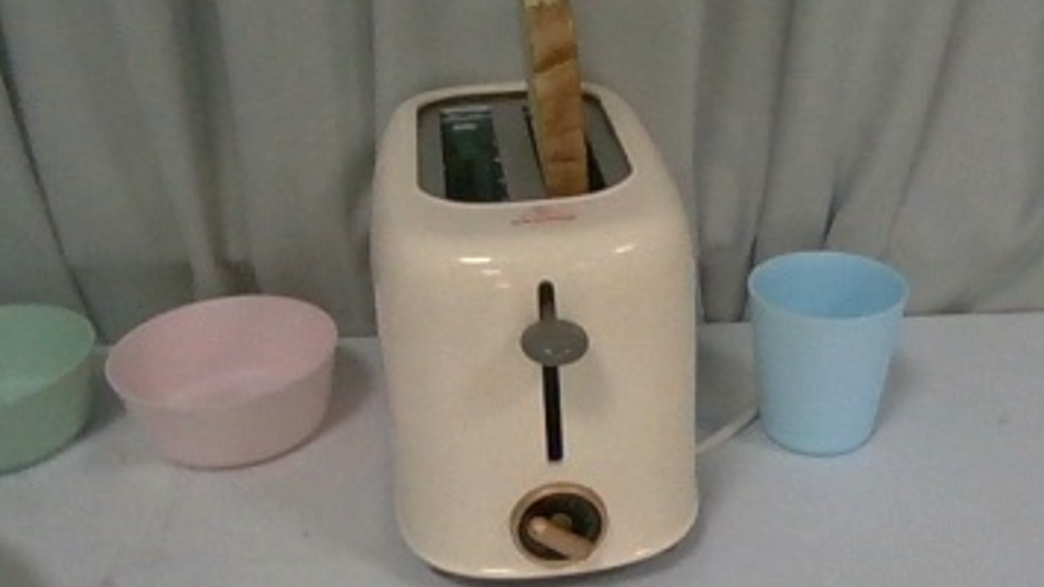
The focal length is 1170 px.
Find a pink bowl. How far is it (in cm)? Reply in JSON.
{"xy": [247, 406], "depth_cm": 56.7}
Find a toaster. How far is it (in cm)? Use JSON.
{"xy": [535, 318], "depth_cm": 43.3}
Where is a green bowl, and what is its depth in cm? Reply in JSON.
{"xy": [13, 362], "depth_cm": 65.3}
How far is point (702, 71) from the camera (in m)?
0.608
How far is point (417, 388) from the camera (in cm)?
45.6
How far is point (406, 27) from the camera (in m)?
0.579
